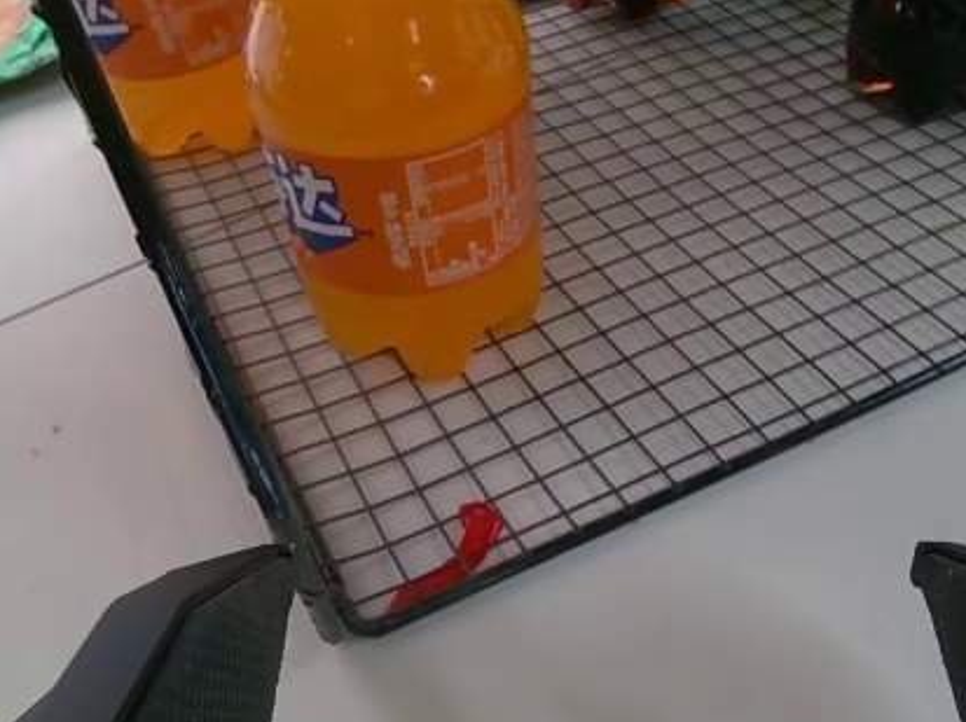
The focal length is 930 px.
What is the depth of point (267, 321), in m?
0.264
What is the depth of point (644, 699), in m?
0.176
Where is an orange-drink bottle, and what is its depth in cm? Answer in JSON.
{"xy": [394, 132], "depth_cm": 18.9}
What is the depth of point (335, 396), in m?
0.243
